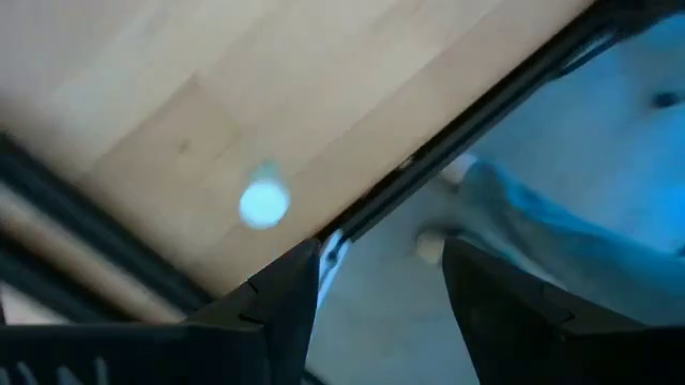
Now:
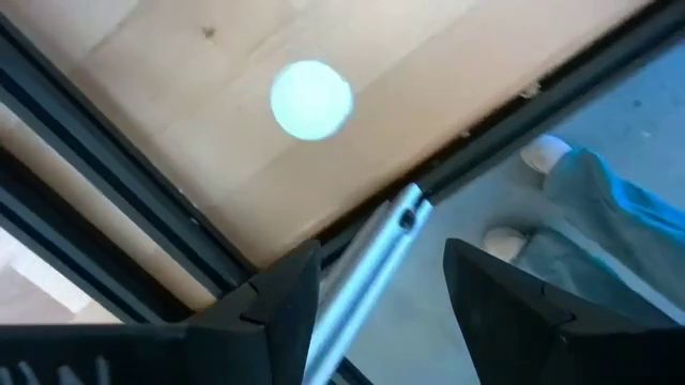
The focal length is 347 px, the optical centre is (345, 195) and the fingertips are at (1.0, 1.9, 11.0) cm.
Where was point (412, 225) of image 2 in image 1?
[335, 260]
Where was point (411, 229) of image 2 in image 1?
[336, 262]
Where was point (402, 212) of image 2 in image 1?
[328, 252]
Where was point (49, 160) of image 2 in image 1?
[54, 243]
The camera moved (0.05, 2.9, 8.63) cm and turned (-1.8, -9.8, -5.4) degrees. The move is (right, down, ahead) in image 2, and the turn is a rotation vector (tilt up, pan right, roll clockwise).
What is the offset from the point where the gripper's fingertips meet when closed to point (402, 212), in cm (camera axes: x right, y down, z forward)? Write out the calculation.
In image 1: (328, 252)
Lens distortion: small
With the camera's turn undone = (328, 252) rotated by (1.8, 9.8, 5.4) degrees = (383, 242)
Disparity in y = 242 - 212 = 30 px
Pixels from centre = 242 - 195 = 47 px
Depth = (focal length * move down - pixels from centre * move ahead) / disparity = (347 * 2.9 - 47 * 8.63) / 30 = (1006.3 - 405.61) / 30 = 600.69 / 30 = 20.0 cm
Right of the camera = (x - centre x) * depth / focal length = (402 - 345) * 20.0 / 347 = 3.3 cm
Down from the camera = (y - centre y) * depth / focal length = (212 - 195) * 20.0 / 347 = 1.0 cm
Offset = (right, down, depth) - fingertips = (3.3, 1.0, 20.0) - (1.0, 1.9, 11.0) = (2.3, -0.9, 9.0) cm
Between the fingers? no
